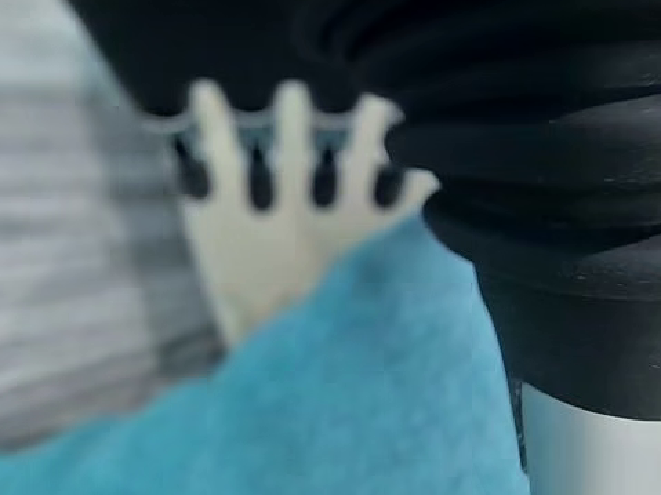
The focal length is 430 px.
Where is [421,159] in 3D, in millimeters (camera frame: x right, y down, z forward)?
(14, -14, 71)

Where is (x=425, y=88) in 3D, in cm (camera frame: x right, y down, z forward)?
(1.3, -2.2, 6.5)

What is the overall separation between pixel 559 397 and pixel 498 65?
52 mm

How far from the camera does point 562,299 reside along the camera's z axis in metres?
0.065

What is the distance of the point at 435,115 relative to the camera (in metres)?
0.067

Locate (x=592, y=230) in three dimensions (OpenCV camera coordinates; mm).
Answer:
(34, -2, 60)

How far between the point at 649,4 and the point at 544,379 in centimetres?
5.3

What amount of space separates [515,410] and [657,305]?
0.033 metres

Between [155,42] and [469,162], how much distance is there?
64mm

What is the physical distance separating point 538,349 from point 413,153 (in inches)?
1.47

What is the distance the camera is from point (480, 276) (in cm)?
7.4

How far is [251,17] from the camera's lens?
8.2 centimetres

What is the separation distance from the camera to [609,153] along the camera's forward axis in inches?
2.06

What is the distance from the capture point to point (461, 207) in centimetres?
7.2

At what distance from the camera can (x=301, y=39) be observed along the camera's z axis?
0.244 feet

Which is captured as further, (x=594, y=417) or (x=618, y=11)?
(x=594, y=417)

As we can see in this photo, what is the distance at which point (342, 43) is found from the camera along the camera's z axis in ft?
0.229

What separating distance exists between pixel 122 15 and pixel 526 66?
0.068 m

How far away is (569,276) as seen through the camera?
5.9 centimetres
